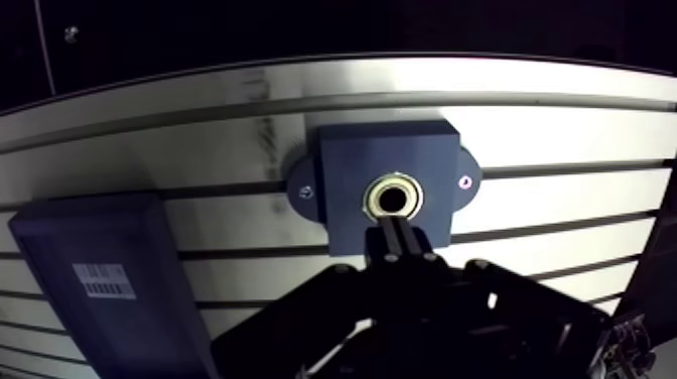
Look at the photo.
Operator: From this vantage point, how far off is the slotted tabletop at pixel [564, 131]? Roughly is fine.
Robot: 218 mm
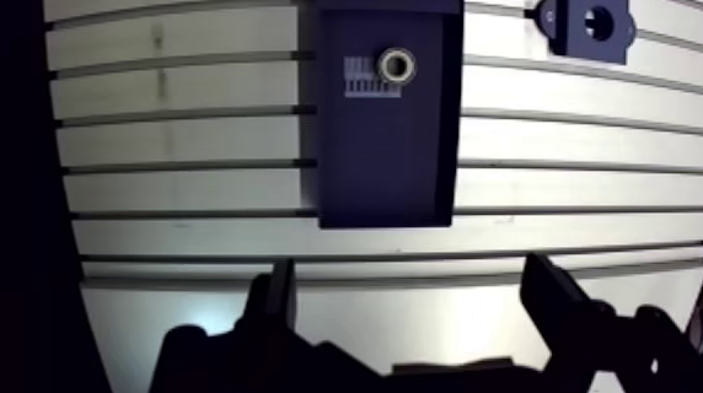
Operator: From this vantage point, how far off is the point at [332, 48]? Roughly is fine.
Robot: 399 mm
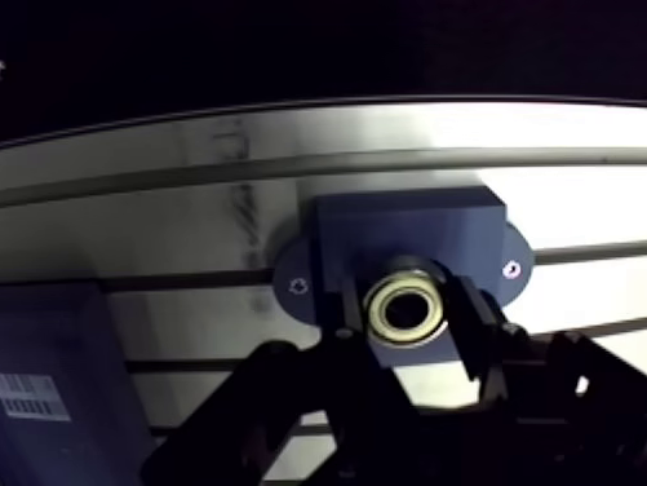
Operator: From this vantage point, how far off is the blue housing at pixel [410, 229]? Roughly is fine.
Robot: 189 mm
